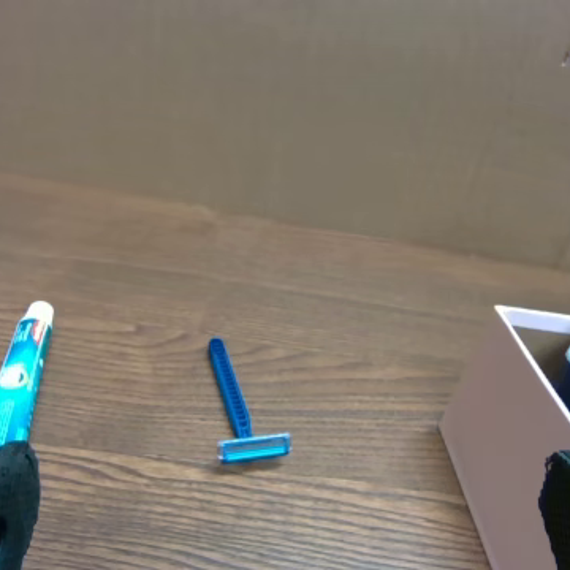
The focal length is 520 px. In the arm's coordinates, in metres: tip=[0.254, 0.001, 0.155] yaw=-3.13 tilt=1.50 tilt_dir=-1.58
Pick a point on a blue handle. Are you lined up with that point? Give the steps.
Blue handle: pixel (227, 382)
Going straight down, the gripper lands: below the image
Gap right in the image ~ -0.013 m
Gap up in the image ~ 0.205 m
Image right, in the arm's axes = (cos(yaw), sin(yaw)) = (cos(-3.13), sin(-3.13)) = (-1.000, -0.012)
Image up, in the arm's axes = (-sin(yaw), cos(yaw)) = (0.012, -1.000)
Move = gap right * image right + gap up * image up = -0.013 * (-1.000, -0.012) + 0.205 * (0.012, -1.000) = (0.015, -0.205) m
Target = tip + move = (0.254, 0.001) + (0.015, -0.205) = (0.269, -0.204) m
Distance to move = sqrt(0.015**2 + (-0.205)**2) = 0.206 m
Lined up (within 0.02 m)? 0.206 >= 0.02, so no
